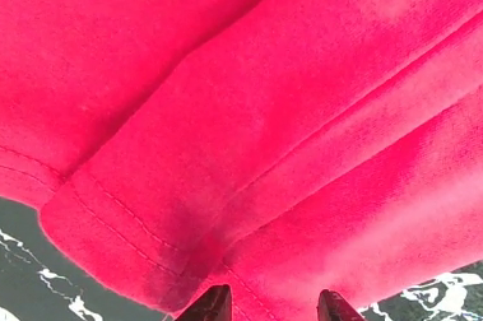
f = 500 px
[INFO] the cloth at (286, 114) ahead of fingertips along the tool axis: 0.014 m
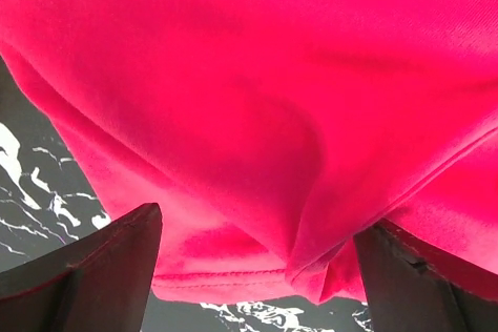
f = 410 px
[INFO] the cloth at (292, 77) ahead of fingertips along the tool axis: 0.020 m
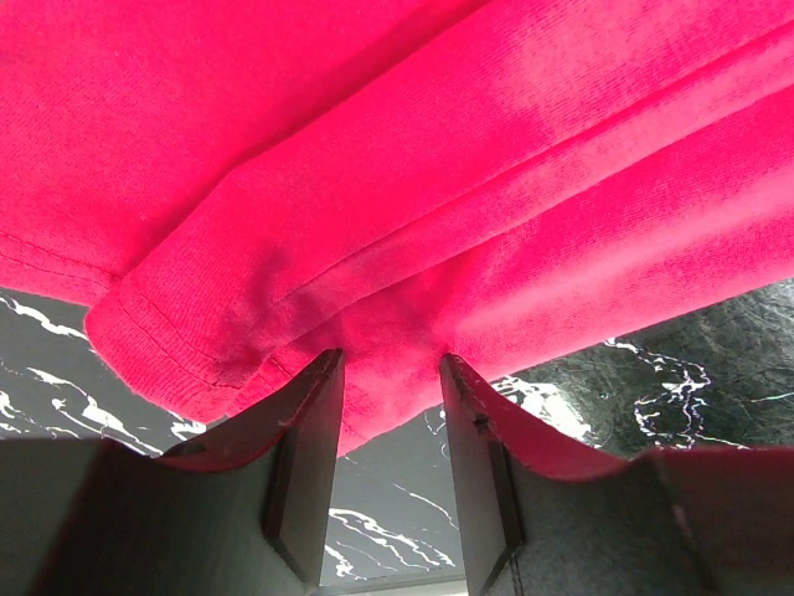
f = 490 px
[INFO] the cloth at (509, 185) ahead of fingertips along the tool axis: 0.009 m
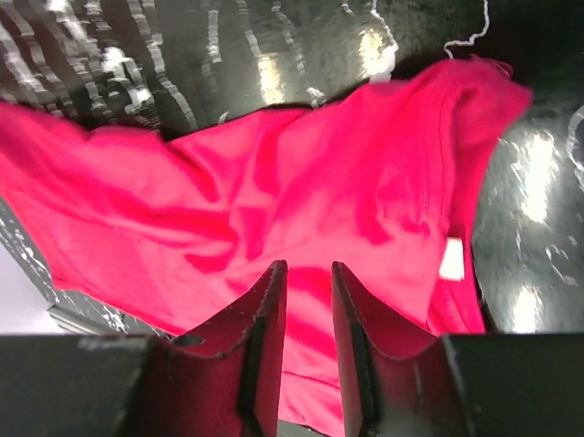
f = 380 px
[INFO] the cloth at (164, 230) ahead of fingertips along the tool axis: 0.111 m
